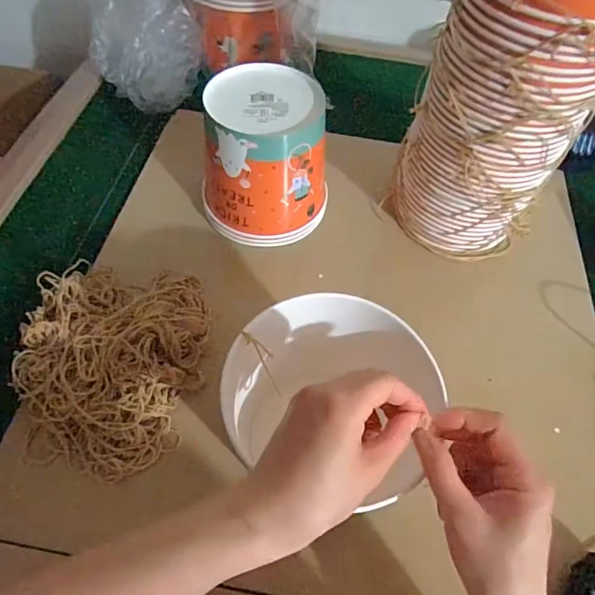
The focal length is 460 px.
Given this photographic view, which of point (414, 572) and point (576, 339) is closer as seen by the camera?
point (414, 572)

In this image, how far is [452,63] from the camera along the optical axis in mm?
436

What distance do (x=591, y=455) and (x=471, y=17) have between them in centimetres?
42.8

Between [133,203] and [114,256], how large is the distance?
8.6 cm

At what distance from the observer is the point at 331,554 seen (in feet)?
1.287

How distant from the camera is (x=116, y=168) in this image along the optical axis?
2.125ft

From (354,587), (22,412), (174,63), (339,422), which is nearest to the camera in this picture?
(339,422)

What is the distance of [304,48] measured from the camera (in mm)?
688

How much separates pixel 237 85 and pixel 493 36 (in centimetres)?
25.8

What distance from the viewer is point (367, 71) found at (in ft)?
2.499

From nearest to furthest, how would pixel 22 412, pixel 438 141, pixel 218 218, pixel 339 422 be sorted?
pixel 339 422, pixel 22 412, pixel 438 141, pixel 218 218

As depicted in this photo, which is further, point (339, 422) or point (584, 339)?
point (584, 339)

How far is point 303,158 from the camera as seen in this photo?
0.493m

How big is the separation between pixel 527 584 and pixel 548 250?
1.454ft

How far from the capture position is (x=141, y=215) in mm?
573

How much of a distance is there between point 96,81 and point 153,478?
614 mm

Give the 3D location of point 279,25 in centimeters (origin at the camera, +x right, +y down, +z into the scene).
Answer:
(-2.5, -38.0, 64.4)

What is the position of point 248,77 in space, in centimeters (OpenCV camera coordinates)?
(-5.5, -24.5, 51.4)

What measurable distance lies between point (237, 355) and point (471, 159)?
316mm

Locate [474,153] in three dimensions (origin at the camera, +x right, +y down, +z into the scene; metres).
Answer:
(0.181, -0.147, 0.469)

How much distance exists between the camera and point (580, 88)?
15.93 inches

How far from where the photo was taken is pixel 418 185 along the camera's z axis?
553 millimetres

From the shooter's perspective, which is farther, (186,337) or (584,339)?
(584,339)
